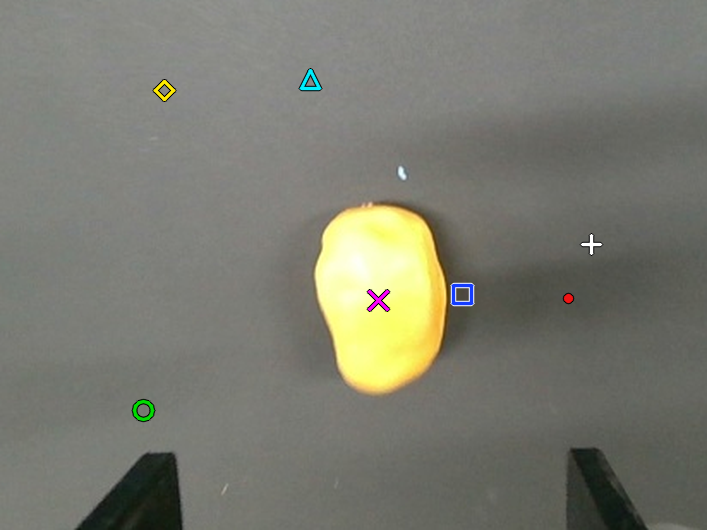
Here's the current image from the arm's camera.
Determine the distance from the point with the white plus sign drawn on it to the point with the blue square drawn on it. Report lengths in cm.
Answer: 7.3 cm.
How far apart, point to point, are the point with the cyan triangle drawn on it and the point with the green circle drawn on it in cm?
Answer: 21.2 cm.
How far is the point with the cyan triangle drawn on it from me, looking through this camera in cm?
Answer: 32.5 cm.
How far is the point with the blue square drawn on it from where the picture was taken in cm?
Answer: 35.6 cm.
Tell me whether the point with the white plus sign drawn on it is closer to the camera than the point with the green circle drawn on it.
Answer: Yes.
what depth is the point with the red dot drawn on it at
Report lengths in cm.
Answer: 35.1 cm.
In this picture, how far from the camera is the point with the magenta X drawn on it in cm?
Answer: 30.5 cm.
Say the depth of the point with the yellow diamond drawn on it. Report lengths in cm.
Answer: 33.3 cm.
